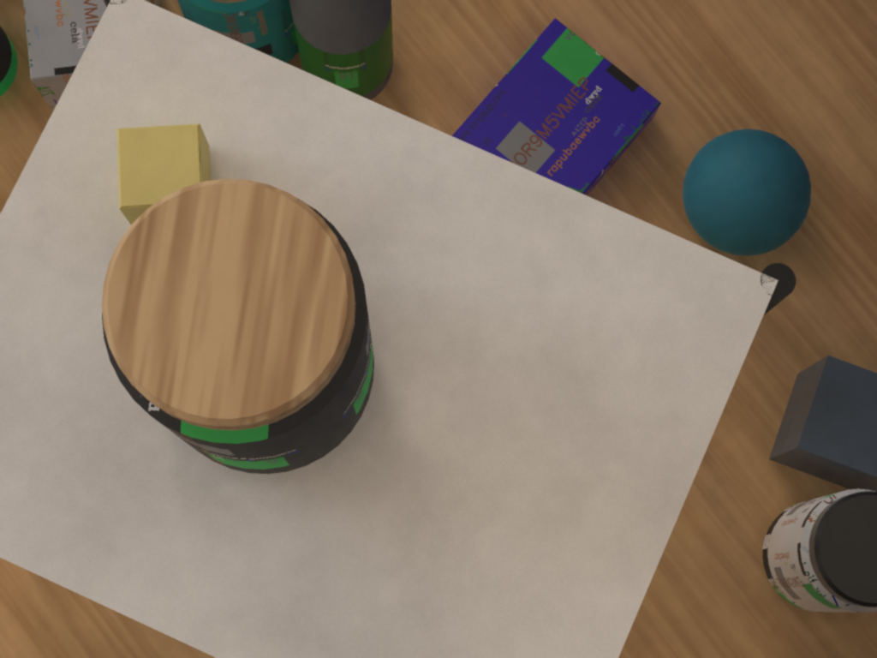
1000mm: is the block @ (158,164) farther than that from the camera?
nope

So which is further, point (498,386) or point (772,550)? Tell me briefly.
Point (772,550) is further.

How far back from the lens is the ball @ (747,192)? Tell me briefly.
It's 873mm away.

Depth to point (605,532), please. Tell me briefly.
Looks like 616mm.

Which has the larger distance to the camera, the box @ (561,111) or the jar @ (241,325)? Tell me briefly.
I think the box.

Relative to the camera, is point (708,240) nearer than point (74,102)?
nope

What is the distance between the ball @ (747,192) and the block @ (158,164), measured point to point? Tell me briefly.
Estimated: 382mm.

How far off is point (116,155) from whoever took this picture? Tell me briefly.
I'd estimate 638mm.

